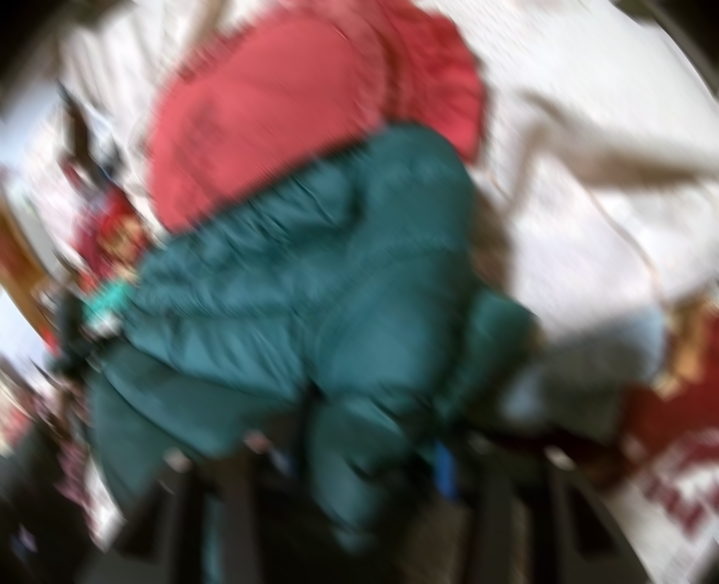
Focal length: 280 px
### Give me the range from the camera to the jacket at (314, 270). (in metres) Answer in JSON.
{"estimate_m": 0.142}

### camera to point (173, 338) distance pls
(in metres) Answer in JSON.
{"estimate_m": 0.163}

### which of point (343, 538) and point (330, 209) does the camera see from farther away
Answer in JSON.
{"estimate": "point (330, 209)"}

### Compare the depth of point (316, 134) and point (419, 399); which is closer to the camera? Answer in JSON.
{"estimate": "point (419, 399)"}

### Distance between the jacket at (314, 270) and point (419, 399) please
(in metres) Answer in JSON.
{"estimate_m": 0.088}

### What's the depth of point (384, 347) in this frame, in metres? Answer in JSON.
{"estimate_m": 0.091}

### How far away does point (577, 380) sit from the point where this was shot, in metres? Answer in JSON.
{"estimate_m": 0.105}

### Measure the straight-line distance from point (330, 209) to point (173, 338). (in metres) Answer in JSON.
{"estimate_m": 0.140}

